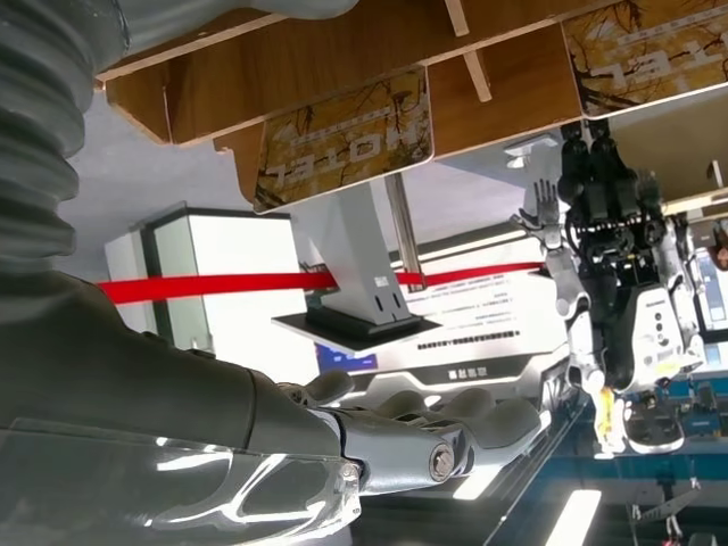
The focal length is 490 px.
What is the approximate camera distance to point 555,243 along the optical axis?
71.89 inches

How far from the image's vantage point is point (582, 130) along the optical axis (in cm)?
199.8

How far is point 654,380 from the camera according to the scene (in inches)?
70.23

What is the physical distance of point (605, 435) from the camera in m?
1.845
